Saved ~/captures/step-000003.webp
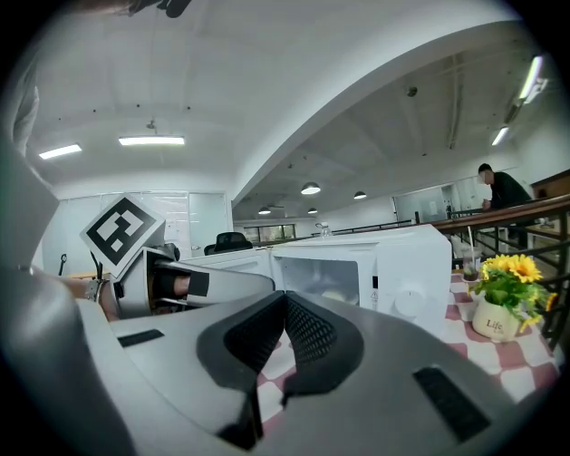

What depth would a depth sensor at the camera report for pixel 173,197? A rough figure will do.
The depth is 2.7 m.

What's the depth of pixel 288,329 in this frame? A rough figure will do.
The depth is 0.1 m.

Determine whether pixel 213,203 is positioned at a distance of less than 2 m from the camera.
no

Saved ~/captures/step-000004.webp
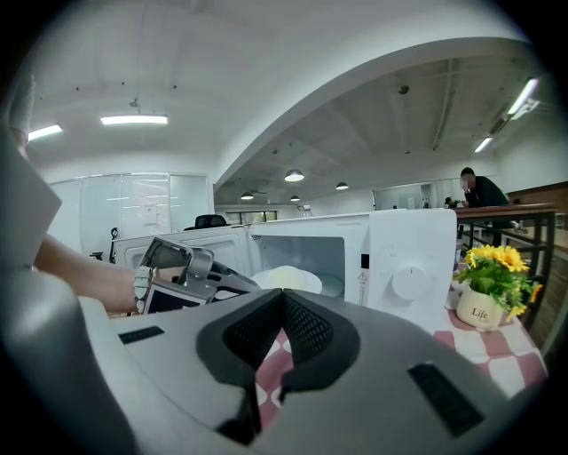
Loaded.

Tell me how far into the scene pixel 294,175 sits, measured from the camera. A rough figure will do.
It's roughly 3.2 m from the lens.

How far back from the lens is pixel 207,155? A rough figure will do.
About 2.9 m.

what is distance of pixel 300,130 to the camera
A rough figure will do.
It's 2.7 m away.

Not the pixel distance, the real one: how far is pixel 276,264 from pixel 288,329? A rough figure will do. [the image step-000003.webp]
It's about 0.3 m.

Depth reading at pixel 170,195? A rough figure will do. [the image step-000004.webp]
It's about 2.5 m away.

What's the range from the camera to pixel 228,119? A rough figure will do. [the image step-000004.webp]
Maybe 2.3 m.

